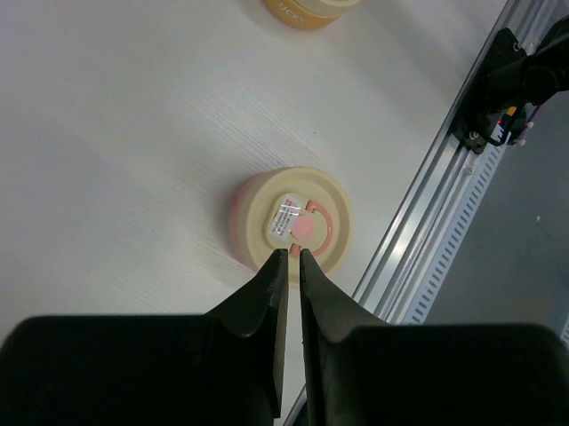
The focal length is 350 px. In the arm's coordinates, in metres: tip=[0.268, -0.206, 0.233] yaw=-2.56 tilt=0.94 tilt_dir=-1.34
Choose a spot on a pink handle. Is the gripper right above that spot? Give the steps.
Pink handle: pixel (313, 206)
Spot straight below the gripper: (201, 231)
Gap right in the image ≈ 0.095 m
Gap up in the image ≈ 0.024 m
Image right, in the arm's axes = (cos(yaw), sin(yaw)) = (cos(-2.56), sin(-2.56)) = (-0.836, -0.549)
Image up, in the arm's axes = (-sin(yaw), cos(yaw)) = (0.549, -0.836)
Move = gap right × image right + gap up × image up = 0.095 × (-0.836, -0.549) + 0.024 × (0.549, -0.836) = (-0.066, -0.072) m
Goal = tip + move = (0.268, -0.206) + (-0.066, -0.072) = (0.202, -0.278) m
Distance to move = √((-0.066)² + (-0.072)²) = 0.098 m
Lined up (within 0.02 m)? 0.098 ≥ 0.02, so no
